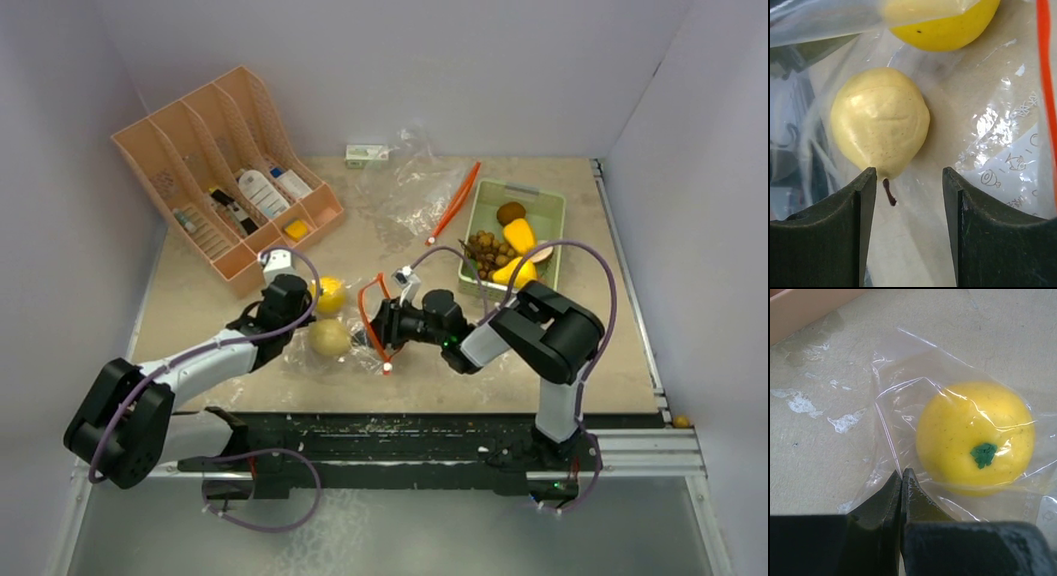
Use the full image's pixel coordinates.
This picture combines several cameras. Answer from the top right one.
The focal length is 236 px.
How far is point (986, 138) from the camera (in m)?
0.154
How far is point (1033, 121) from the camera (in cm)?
13.2
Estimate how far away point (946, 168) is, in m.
0.140
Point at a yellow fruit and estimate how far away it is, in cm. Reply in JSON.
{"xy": [942, 24], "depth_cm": 13.2}
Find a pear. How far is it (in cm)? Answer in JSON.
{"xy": [880, 122], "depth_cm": 15.7}
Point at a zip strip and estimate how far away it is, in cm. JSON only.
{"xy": [1050, 107], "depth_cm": 12.5}
